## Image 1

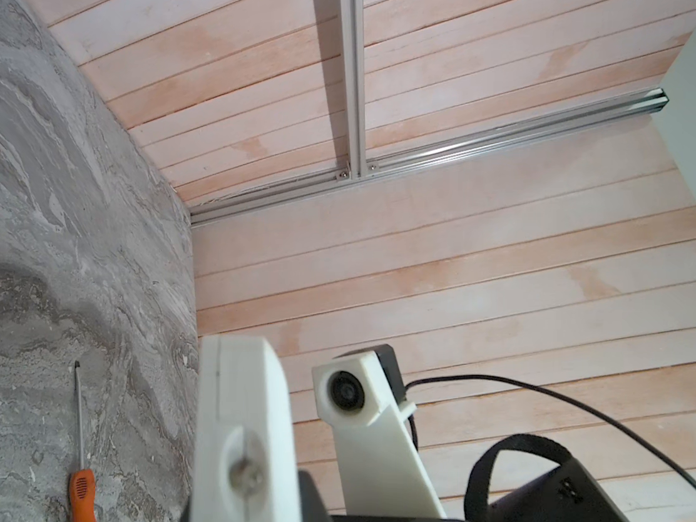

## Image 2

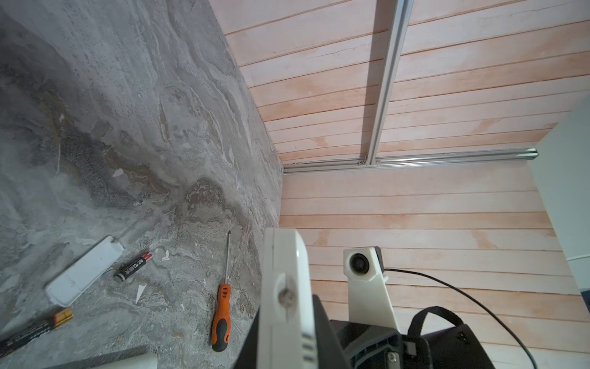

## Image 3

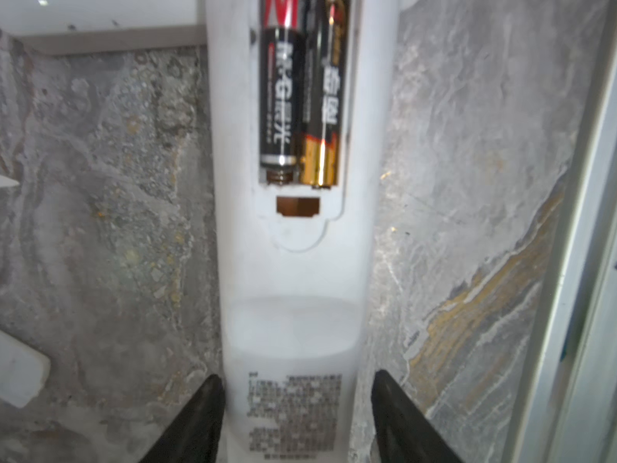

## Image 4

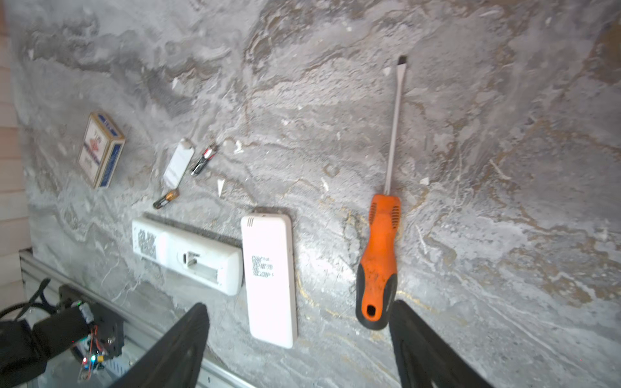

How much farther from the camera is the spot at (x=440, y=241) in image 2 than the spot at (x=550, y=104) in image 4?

23.6 in

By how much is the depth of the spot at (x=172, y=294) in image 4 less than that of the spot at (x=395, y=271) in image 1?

22.4 in

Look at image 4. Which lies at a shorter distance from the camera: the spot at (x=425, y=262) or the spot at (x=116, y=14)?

the spot at (x=425, y=262)

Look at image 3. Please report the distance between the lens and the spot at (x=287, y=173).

approx. 2.8 in

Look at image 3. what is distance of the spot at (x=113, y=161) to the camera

approx. 3.7 in

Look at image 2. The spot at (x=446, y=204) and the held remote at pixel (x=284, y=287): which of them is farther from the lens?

the spot at (x=446, y=204)

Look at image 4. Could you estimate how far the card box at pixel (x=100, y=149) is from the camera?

approx. 12.2 in

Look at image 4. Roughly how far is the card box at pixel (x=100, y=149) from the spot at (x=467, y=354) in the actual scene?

approx. 18.5 in

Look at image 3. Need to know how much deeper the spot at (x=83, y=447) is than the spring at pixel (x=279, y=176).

approx. 1.6 in

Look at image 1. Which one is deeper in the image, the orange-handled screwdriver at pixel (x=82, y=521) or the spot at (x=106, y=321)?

the spot at (x=106, y=321)

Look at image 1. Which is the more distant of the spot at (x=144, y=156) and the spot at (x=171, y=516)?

the spot at (x=144, y=156)

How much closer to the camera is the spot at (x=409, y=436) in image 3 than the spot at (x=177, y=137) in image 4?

8.1 in

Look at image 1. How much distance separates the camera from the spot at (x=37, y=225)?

approx. 14.3 in

